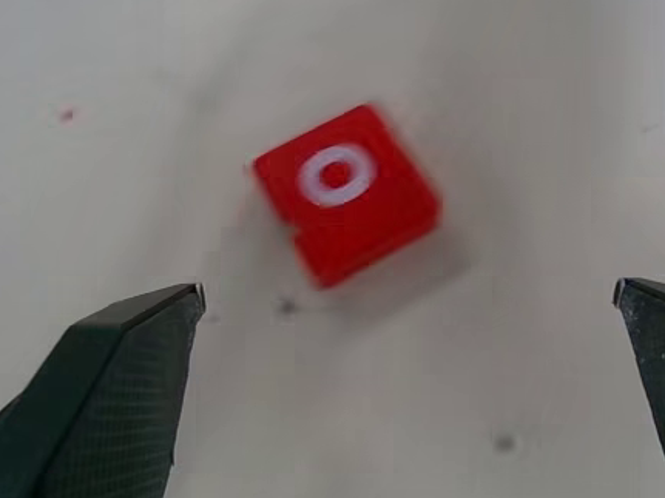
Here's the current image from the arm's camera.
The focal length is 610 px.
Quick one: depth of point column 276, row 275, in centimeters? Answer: Somewhere near 15.0 centimeters.
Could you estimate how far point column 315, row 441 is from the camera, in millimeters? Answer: Close to 132 millimeters.
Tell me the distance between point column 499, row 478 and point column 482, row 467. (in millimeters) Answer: Roughly 4 millimeters in a straight line.
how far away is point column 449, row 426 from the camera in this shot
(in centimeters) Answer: 13.1 centimeters from the camera.
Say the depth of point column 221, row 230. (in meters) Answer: It's roughly 0.155 meters from the lens.
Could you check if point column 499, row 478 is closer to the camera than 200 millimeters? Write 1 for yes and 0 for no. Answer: 1
